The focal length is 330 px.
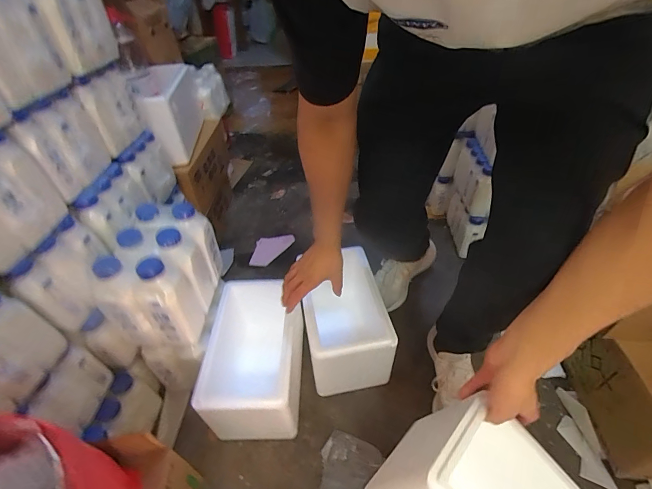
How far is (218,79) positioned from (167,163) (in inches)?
20.77

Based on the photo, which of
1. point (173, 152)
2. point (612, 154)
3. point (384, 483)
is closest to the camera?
point (612, 154)

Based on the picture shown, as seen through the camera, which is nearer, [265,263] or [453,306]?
[453,306]

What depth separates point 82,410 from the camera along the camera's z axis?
0.561 meters

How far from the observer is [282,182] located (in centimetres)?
138.1

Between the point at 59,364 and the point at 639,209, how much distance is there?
0.766 meters

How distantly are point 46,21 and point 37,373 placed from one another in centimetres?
53.2

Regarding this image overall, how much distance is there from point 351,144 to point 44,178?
47.0 cm

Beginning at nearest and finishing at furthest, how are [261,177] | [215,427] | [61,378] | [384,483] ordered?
[384,483] < [61,378] < [215,427] < [261,177]

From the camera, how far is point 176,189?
0.849m

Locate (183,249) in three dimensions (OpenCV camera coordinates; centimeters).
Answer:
(-24.7, 0.8, 56.9)

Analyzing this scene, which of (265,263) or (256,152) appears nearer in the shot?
(265,263)

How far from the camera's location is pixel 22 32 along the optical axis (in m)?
0.476

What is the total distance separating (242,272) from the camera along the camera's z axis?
3.308ft

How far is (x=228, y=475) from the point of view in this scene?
661 millimetres

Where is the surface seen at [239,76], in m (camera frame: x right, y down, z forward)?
(-0.532, -1.024, 2.007)

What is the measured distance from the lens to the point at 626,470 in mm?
593

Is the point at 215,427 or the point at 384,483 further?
the point at 215,427

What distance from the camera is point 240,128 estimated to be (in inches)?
68.26

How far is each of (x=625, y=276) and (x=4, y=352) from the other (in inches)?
27.95

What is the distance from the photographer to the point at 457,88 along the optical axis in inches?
19.31

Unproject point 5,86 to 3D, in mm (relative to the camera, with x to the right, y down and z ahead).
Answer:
(-438, -216, 449)

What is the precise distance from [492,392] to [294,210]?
3.103 feet
